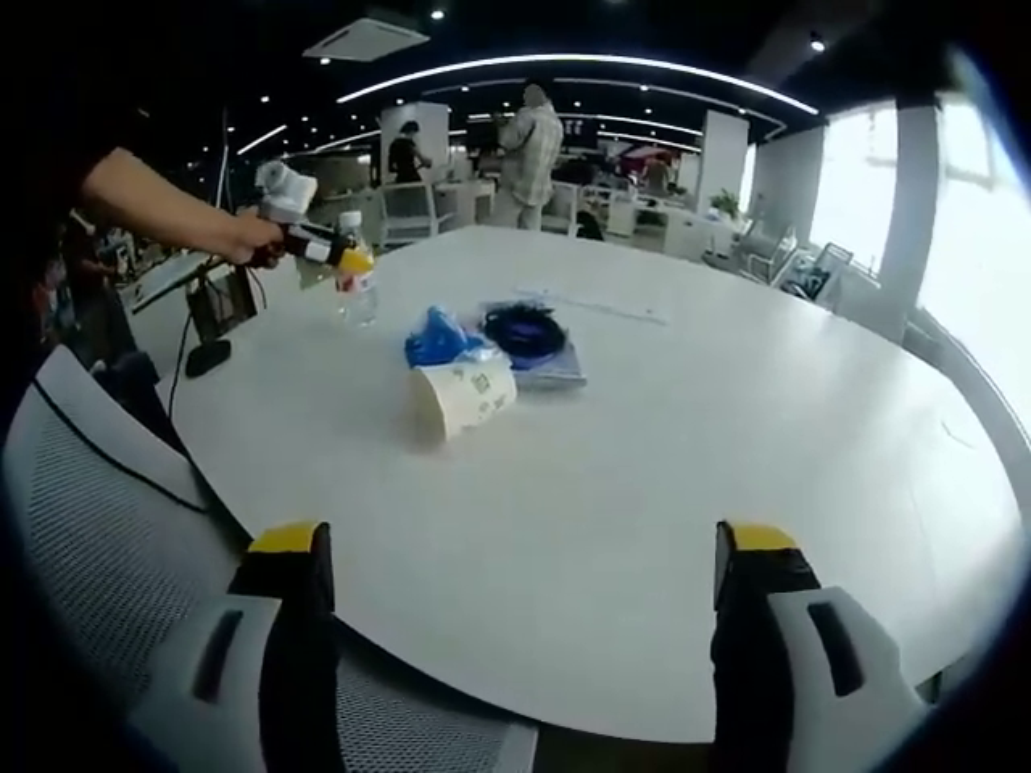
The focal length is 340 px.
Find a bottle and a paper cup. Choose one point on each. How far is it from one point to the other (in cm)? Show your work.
Bottle: pixel (356, 282), depth ≈ 42.6 cm
Paper cup: pixel (456, 395), depth ≈ 28.8 cm
Gap across the image ≈ 23.1 cm
Depth gap = 42.6 - 28.8 = 13.8 cm
Distance = √(gap across the image² + depth gap²) = √(23.1² + 13.8²) = 26.9 cm
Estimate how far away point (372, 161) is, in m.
4.743
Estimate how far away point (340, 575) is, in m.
0.188
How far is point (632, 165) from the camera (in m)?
4.690
